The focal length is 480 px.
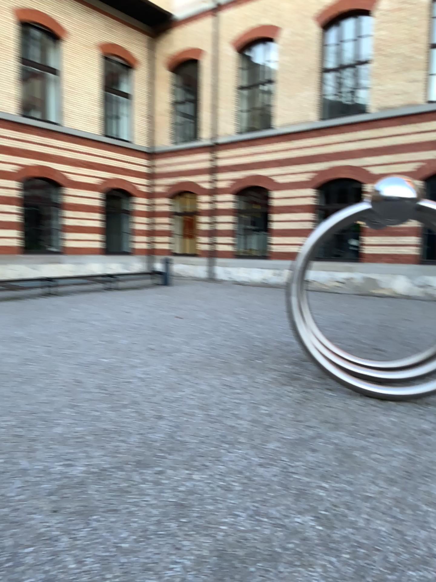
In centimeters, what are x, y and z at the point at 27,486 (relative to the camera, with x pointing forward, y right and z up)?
(297, -117, -125)

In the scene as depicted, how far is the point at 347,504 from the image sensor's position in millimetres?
2848

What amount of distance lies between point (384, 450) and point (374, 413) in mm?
782

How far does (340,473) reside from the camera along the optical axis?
3229 millimetres

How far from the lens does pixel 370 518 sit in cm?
272

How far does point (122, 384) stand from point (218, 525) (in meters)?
2.52

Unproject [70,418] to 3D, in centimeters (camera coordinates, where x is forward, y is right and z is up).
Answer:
(405, -124, -113)

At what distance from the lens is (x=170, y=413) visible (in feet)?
13.8

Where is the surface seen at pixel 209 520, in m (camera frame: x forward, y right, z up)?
(2.67, -0.05, -1.31)

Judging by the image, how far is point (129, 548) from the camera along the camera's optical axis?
243 cm

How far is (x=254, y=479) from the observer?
3.12m

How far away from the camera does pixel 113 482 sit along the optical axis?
304 cm

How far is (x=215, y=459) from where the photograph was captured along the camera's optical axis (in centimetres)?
338

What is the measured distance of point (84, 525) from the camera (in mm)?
2598
